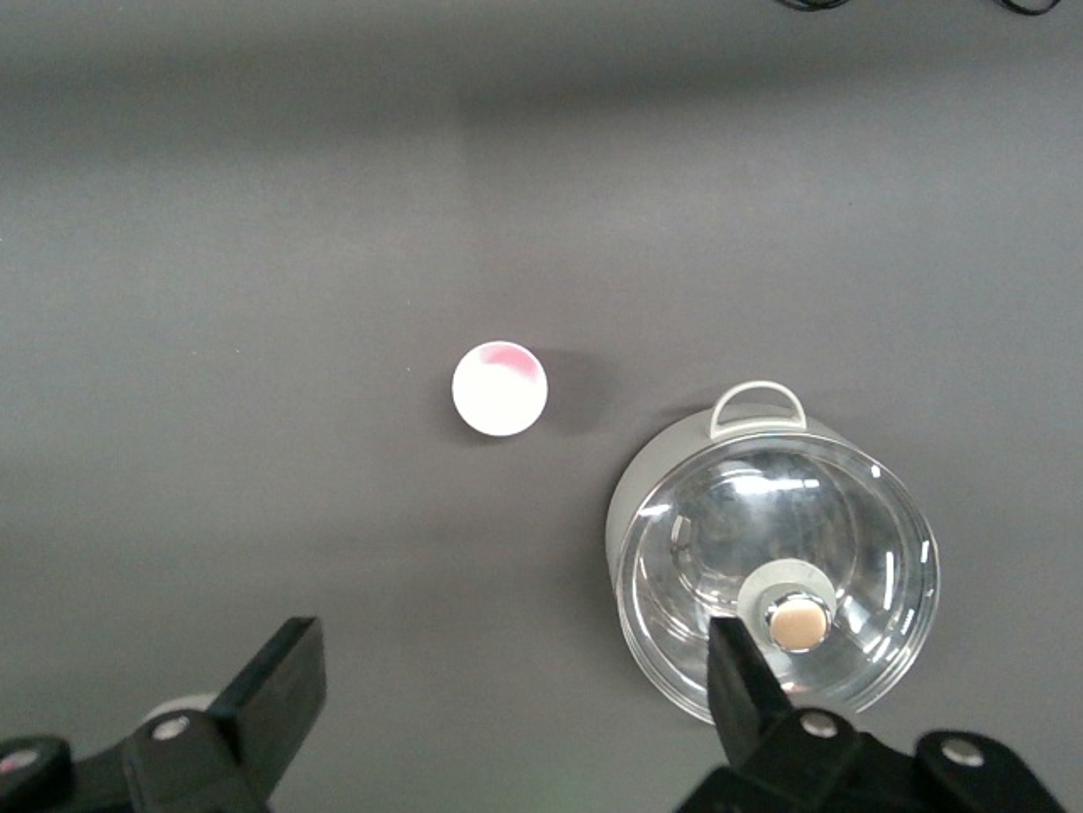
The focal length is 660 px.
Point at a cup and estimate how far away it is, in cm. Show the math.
Position in the image: (500, 388)
Edge pixels: (500, 341), (500, 437)
Span in pixels = 437 − 341 = 96 px
Actual span ≈ 8.4 cm
Depth = focal length × actual span ÷ span in pixels = 660 × 8.4 ÷ 96 = 57.8 cm
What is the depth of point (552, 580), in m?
0.63
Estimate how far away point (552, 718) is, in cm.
64.9
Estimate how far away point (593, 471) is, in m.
0.61
